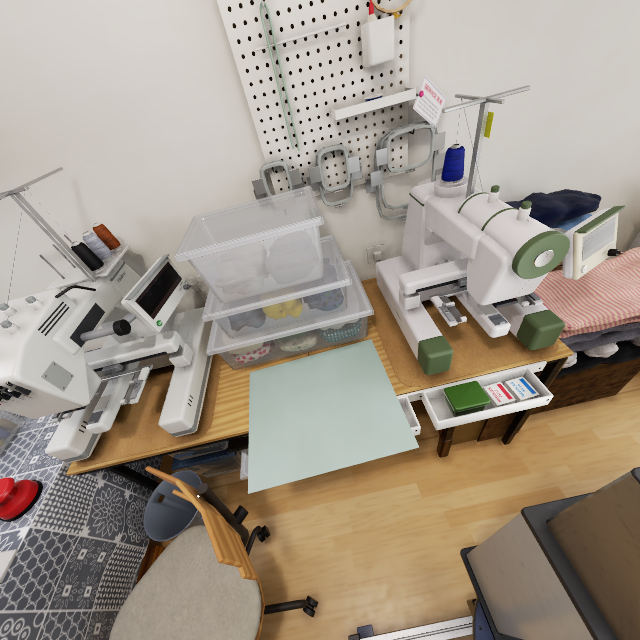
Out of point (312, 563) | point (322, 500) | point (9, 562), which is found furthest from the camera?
point (322, 500)

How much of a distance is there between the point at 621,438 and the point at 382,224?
5.004 ft

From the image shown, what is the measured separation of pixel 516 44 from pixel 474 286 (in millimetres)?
800

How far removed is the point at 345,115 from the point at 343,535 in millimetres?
1658

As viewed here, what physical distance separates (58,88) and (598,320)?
1.825 m

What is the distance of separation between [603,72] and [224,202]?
1390 mm

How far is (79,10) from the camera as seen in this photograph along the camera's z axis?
0.690 meters

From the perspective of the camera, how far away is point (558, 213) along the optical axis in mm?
1009

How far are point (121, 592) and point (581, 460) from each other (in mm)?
2032

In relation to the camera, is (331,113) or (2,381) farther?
(331,113)

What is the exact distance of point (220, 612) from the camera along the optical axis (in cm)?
81.2

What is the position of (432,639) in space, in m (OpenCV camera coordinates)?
(0.397, 1.127, 0.968)

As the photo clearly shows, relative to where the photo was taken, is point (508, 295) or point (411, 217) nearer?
point (508, 295)

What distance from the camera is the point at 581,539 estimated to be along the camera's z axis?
40.8 centimetres

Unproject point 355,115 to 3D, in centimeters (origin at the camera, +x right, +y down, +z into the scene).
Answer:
(11.6, -66.5, 89.3)

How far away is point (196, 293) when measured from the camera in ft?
4.223

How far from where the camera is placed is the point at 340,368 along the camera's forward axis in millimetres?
1014

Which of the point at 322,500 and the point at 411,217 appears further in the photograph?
the point at 322,500

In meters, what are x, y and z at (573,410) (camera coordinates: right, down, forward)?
(1.325, 0.473, 1.434)

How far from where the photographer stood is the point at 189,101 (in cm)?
83.4

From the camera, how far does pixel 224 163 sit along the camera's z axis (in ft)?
3.132

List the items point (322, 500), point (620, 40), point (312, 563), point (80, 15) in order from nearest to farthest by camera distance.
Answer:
point (80, 15), point (620, 40), point (312, 563), point (322, 500)

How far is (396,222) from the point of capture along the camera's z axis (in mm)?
1192
